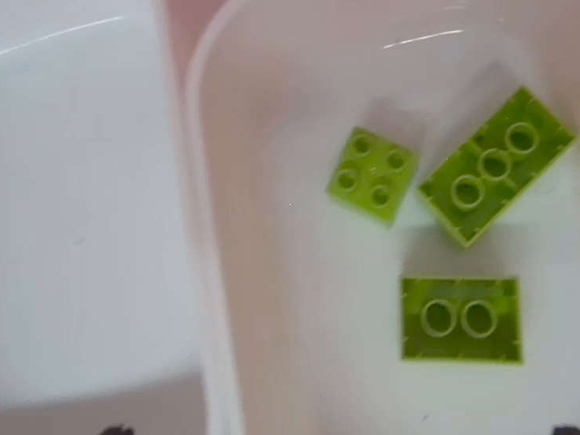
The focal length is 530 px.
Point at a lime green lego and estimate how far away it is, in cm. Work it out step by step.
Pixel: (518, 142)
Edges: (440, 220), (548, 111)
Size in the image = √((548 - 440)² + (220 - 111)²) = 153 px
Actual size ≈ 6.5 cm
Depth = focal length · actual size / size in the image = 530 · 6.5 / 153 = 22.5 cm
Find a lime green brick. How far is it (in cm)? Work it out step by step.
Pixel: (376, 165)
Edges: (338, 158), (407, 192)
Size in the image = √((407 - 338)² + (192 - 158)²) = 77 px
Actual size ≈ 3.3 cm
Depth = focal length · actual size / size in the image = 530 · 3.3 / 77 = 22.7 cm
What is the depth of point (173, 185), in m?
0.263
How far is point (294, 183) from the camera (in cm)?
25.4
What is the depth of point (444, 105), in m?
0.255
